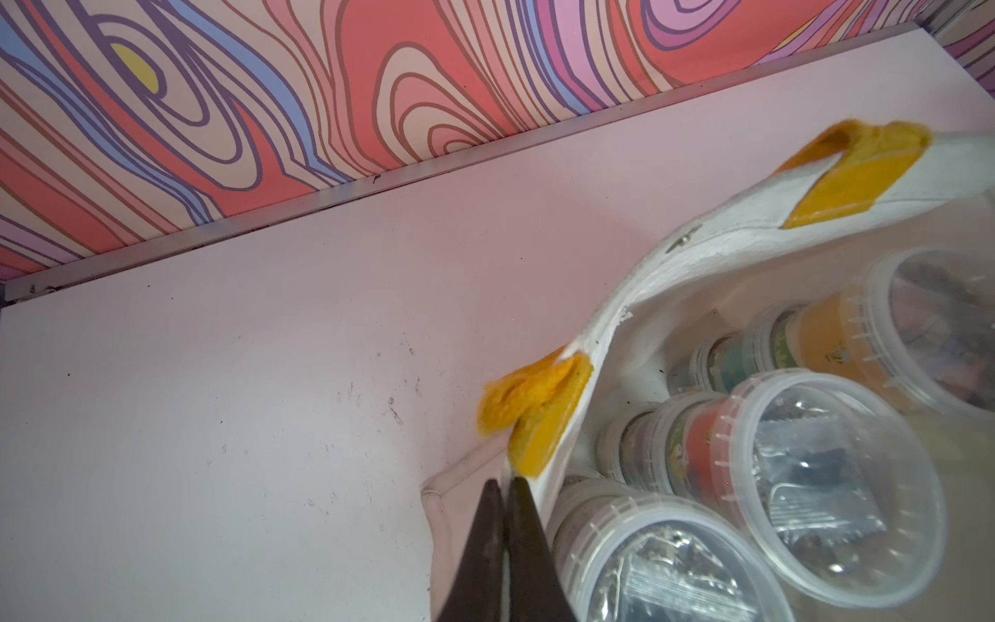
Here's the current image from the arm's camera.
from the fingertips, is the canvas bag located at <674, 258> under 200mm away
[1] Yes
[2] No
Answer: [1]
